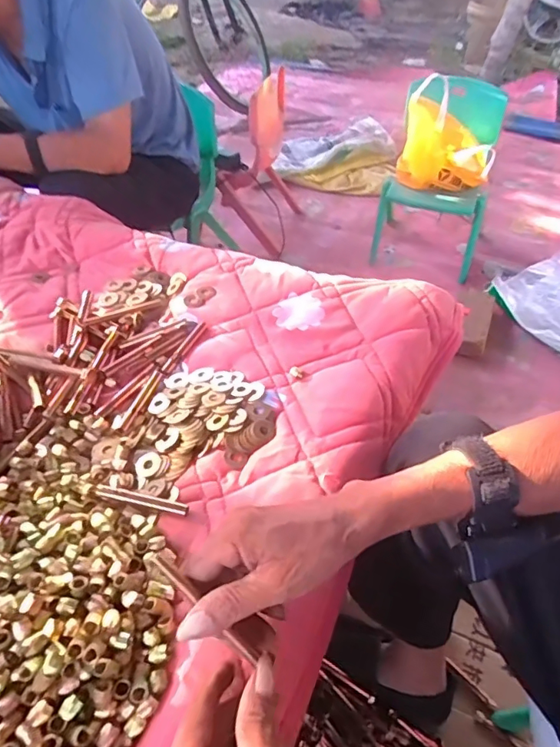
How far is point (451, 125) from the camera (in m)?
1.423
